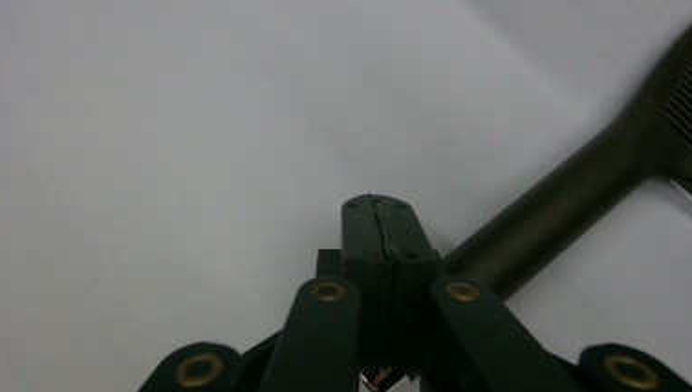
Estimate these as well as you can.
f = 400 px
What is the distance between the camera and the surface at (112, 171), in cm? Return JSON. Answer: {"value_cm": 13.4}
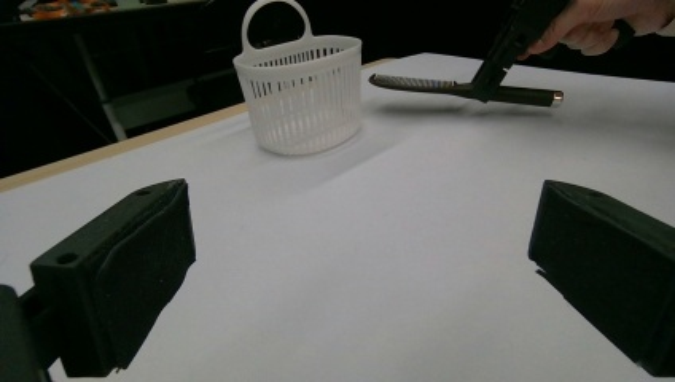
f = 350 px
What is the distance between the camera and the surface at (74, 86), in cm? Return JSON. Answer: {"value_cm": 139.2}
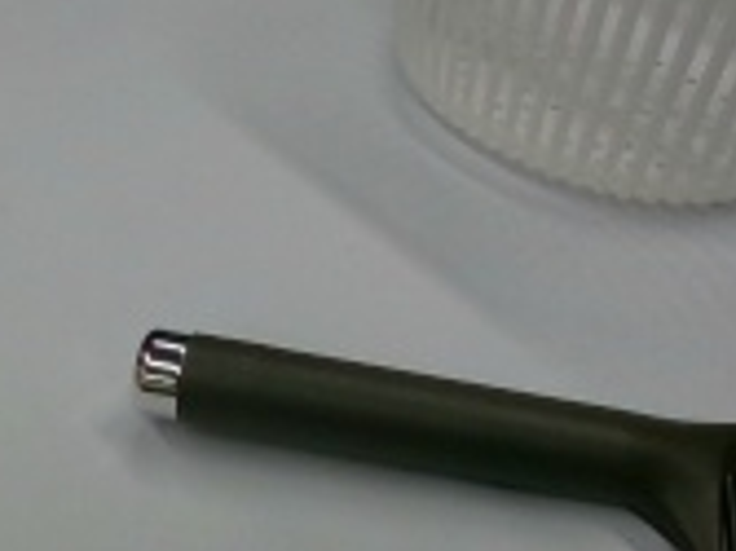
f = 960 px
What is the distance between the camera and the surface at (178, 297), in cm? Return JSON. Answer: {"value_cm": 22.9}
